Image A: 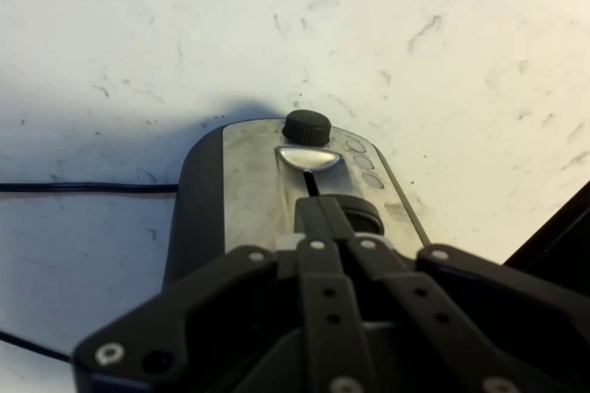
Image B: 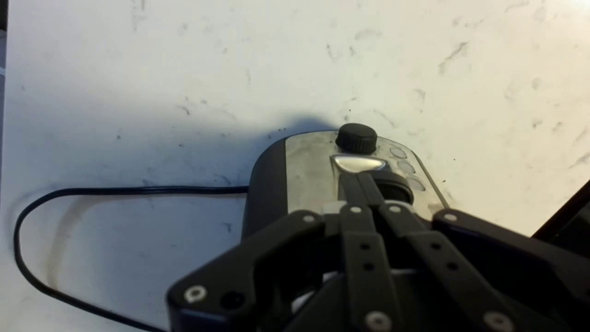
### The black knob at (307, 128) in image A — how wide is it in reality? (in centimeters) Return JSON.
{"result_cm": 2.7}

